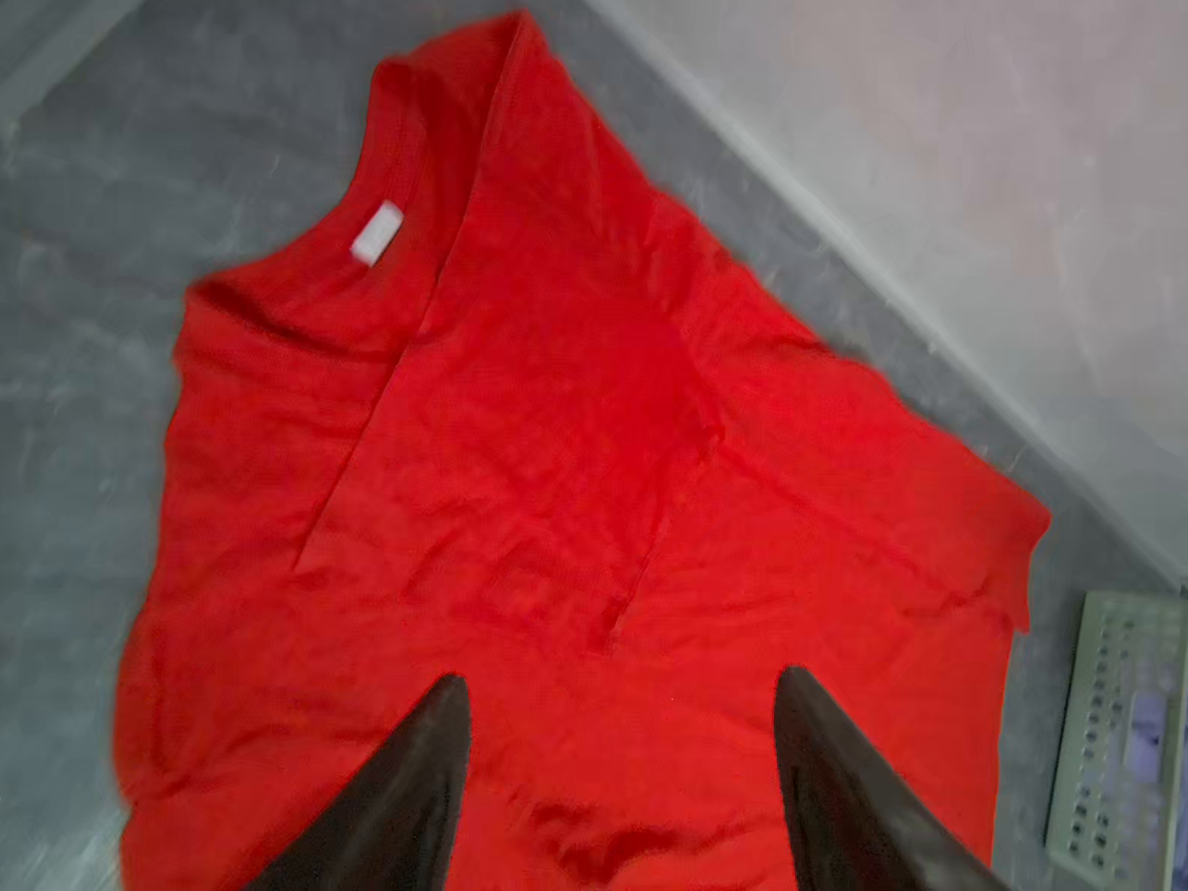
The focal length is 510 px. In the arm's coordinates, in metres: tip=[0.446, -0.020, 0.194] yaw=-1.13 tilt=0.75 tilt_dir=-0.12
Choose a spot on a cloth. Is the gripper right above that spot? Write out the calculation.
Cloth: pixel (527, 462)
Going straight down, the gripper lands at: (457, 581)
Offset right in the picture ≈ 0.033 m
Offset up in the picture ≈ 0.056 m
Picture right, in the arm's axes = (cos(yaw), sin(yaw)) = (cos(-1.13), sin(-1.13)) = (0.427, -0.904)
Picture up, in the arm's axes = (-sin(yaw), cos(yaw)) = (0.904, 0.427)
Move = offset right * picture right + offset up * picture up = 0.033 * (0.427, -0.904) + 0.056 * (0.904, 0.427) = (0.065, -0.006) m
Goal = tip + move = (0.446, -0.020) + (0.065, -0.006) = (0.511, -0.026) m
Distance to move = sqrt(0.065^2 + (-0.006)^2) = 0.065 m
Lined up (within 0.02 m)? 0.065 >= 0.02, so no
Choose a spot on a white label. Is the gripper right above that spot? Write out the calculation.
White label: pixel (381, 229)
Going straight down, the gripper lands at: (457, 581)
Offset right in the picture ≈ -0.044 m
Offset up in the picture ≈ 0.161 m
Picture right, in the arm's axes = (cos(yaw), sin(yaw)) = (cos(-1.13), sin(-1.13)) = (0.427, -0.904)
Picture up, in the arm's axes = (-sin(yaw), cos(yaw)) = (0.904, 0.427)
Move = offset right * picture right + offset up * picture up = -0.044 * (0.427, -0.904) + 0.161 * (0.904, 0.427) = (0.127, 0.109) m
Goal = tip + move = (0.446, -0.020) + (0.127, 0.109) = (0.573, 0.089) m
Distance to move = sqrt(0.127^2 + 0.109^2) = 0.167 m
Lined up (within 0.02 m)? 0.167 >= 0.02, so no
